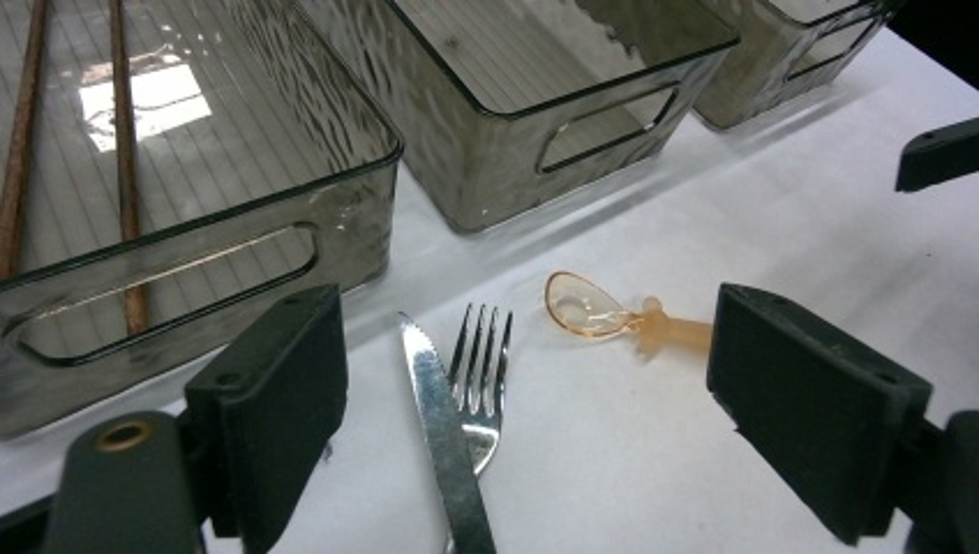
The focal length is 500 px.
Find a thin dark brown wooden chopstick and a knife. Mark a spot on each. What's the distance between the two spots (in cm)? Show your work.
Thin dark brown wooden chopstick: at (128, 167), depth ≈ 21.8 cm
Knife: at (430, 382), depth ≈ 19.6 cm
Gap across the image ≈ 16.3 cm
Depth gap = 21.8 - 19.6 = 2.2 cm
Total distance = sqrt(gap across the image^2 + depth gap^2) = sqrt(16.3^2 + 2.2^2) = 16.4 cm
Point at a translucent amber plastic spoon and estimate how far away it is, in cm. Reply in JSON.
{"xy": [585, 310], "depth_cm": 23.4}
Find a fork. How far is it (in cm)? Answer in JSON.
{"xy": [481, 382], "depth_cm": 20.6}
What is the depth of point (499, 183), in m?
0.216
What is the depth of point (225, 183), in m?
0.229
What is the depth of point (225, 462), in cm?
6.4
